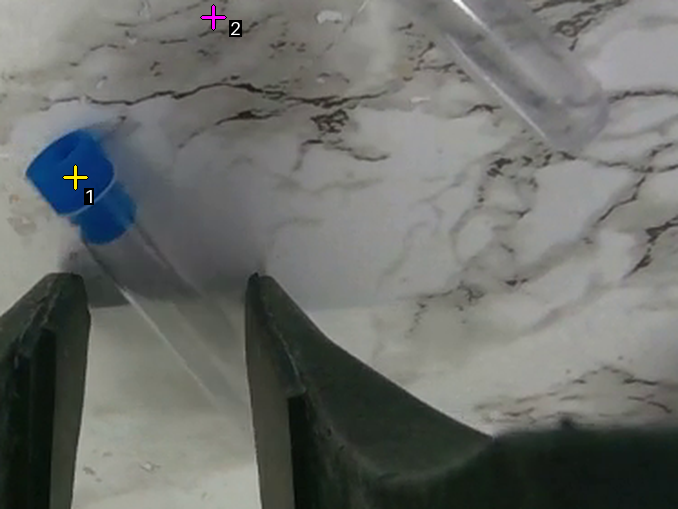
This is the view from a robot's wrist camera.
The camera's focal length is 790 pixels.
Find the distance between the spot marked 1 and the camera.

roughly 125 mm

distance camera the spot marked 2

roughly 118 mm

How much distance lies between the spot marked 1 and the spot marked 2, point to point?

roughly 35 mm

